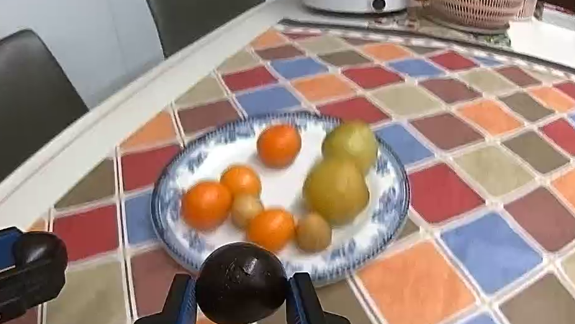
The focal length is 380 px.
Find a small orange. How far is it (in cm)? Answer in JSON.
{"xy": [278, 145], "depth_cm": 33.6}
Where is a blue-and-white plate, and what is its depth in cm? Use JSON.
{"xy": [230, 145], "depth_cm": 38.0}
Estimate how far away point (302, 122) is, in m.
0.390
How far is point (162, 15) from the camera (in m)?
0.822
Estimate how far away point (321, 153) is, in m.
0.355
